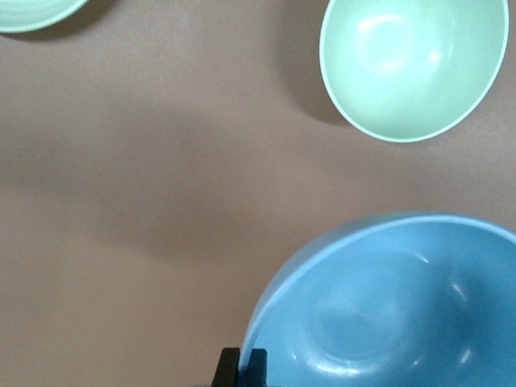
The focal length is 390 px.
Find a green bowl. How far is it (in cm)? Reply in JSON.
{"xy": [409, 62], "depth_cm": 31.9}
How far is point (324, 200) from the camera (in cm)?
37.0
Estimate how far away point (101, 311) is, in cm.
40.3
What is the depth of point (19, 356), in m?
0.419
